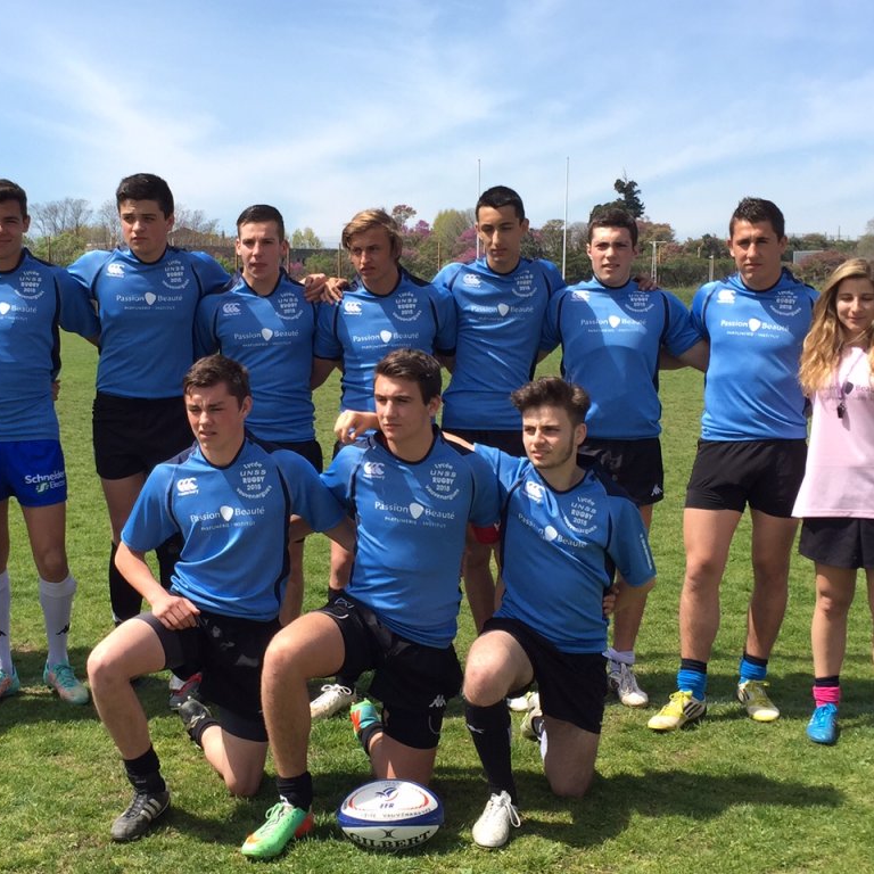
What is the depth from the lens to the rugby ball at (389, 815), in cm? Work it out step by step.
Opposite edges: (336, 815), (443, 815)
Actual span across the view ≈ 36.1 cm
Span in the image = 443 - 336 = 107 px
Focal length ≈ 1000 px
Distance = focal length · actual span / span in the image = 1000 · 36.1 / 107 = 337.4 cm
